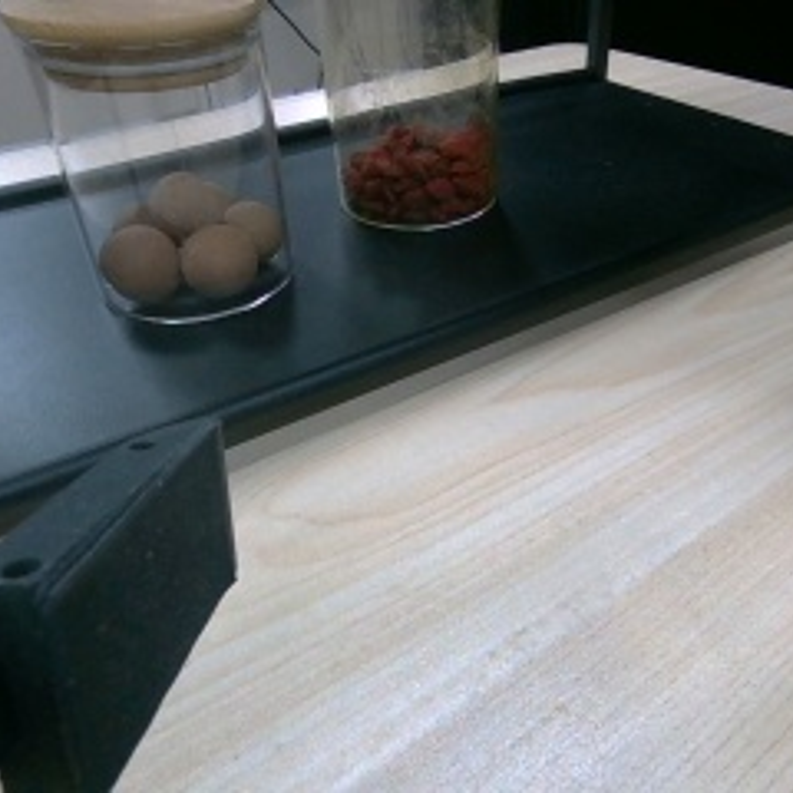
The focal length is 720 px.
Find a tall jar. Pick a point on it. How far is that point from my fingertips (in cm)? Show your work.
Where the fingertips would meet: at (539, 444), depth ≈ 11.4 cm
Tall jar: at (150, 64), depth ≈ 18.0 cm
Ahead = object depth − fingertip depth = 18.0 − 11.4 = 6.6 cm
Right of the fingertips ≈ -9.3 cm
Down from the fingertips ≈ -9.2 cm
Total distance = √(ahead² + right² + down²) = √(6.6² + (-9.3)² + (-9.2)²) = 14.7 cm
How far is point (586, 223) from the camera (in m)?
0.284
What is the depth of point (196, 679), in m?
0.139
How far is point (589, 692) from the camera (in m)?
0.136
